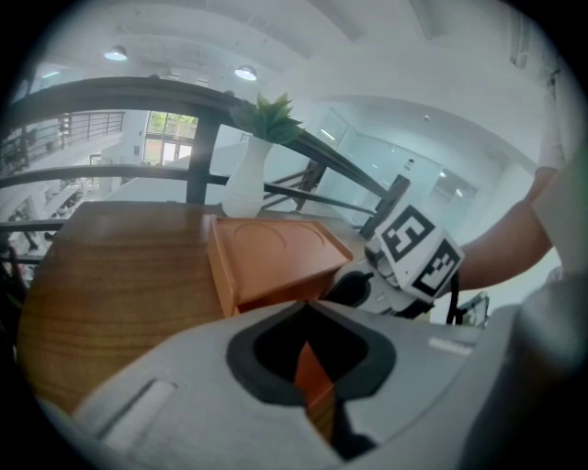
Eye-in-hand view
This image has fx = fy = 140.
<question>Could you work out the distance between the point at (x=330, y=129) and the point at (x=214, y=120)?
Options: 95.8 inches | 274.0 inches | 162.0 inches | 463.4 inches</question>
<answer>162.0 inches</answer>
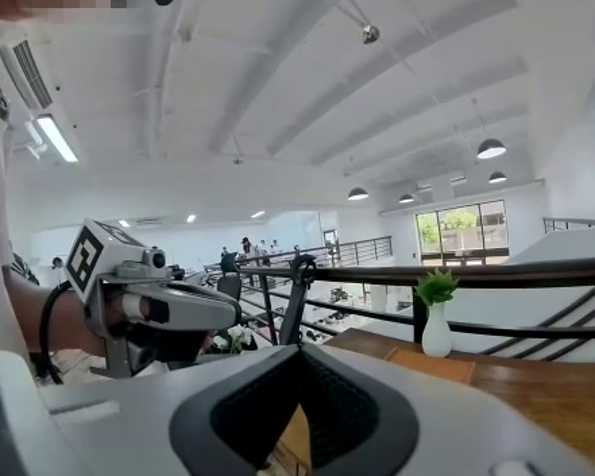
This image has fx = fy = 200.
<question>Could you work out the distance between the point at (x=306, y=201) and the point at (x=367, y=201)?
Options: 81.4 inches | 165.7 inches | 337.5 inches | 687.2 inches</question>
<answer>81.4 inches</answer>
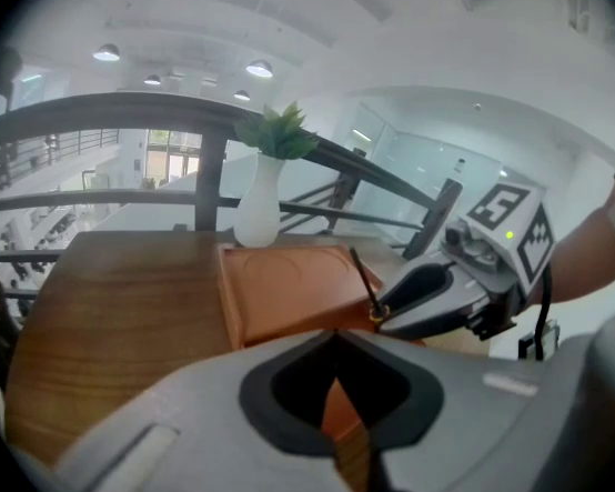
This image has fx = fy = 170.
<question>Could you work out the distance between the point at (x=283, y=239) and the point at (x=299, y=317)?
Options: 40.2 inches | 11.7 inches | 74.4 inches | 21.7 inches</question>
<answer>11.7 inches</answer>
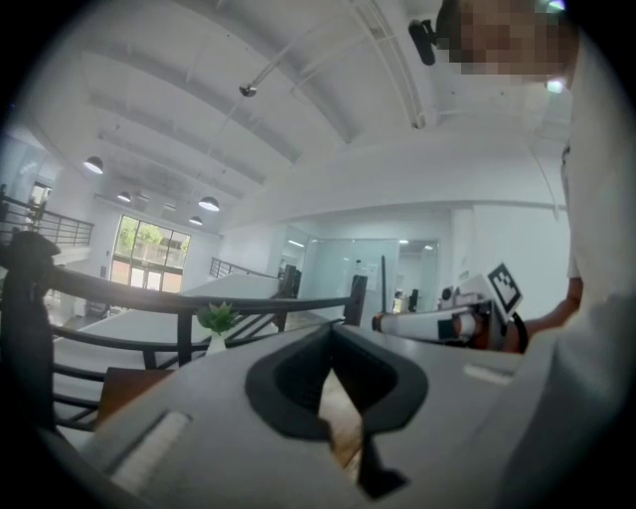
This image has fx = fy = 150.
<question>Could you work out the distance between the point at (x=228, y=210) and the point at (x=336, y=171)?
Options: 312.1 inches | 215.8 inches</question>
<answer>215.8 inches</answer>
